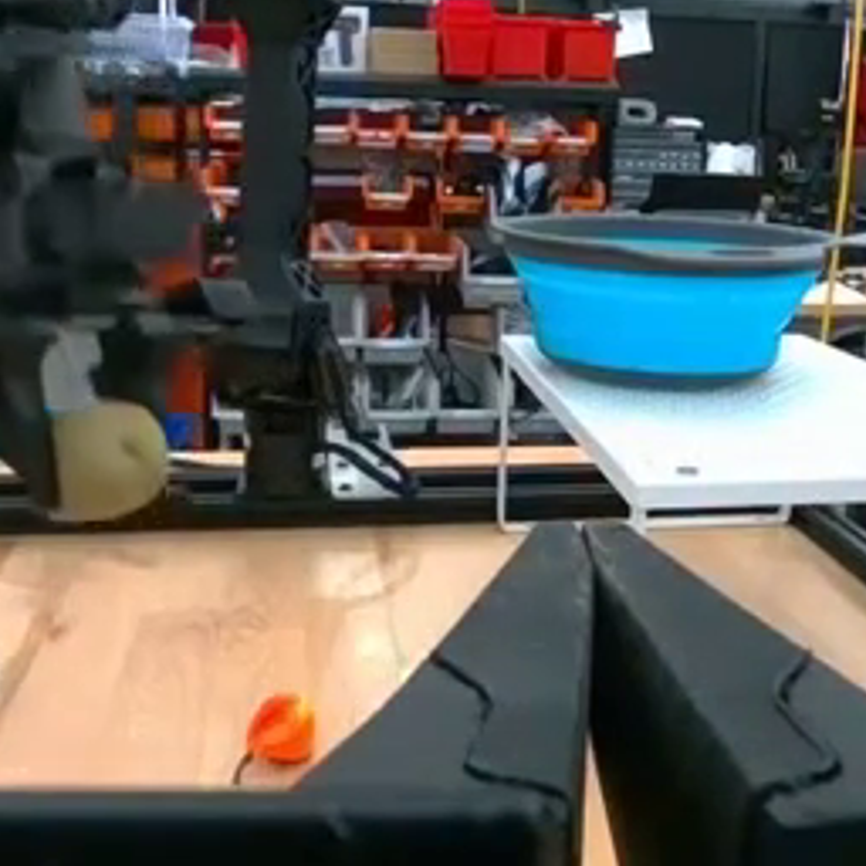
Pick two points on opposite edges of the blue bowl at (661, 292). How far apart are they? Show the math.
Real size ≈ 14.6 cm
Edge pixels: (527, 294), (800, 303)
Size in pixels = √((800 − 527)² + (303 − 294)²) = 273 px
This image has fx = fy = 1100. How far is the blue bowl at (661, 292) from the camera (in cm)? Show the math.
Depth = focal length × real size / size in pixels = 1100 × 14.6 / 273 = 58.8 cm
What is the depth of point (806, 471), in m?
0.459
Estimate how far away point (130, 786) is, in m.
0.455
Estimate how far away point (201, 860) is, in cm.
3.5
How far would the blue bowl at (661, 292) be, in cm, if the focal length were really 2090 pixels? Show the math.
Depth = focal length × real size / size in pixels = 2090 × 14.6 / 273 = 111.8 cm
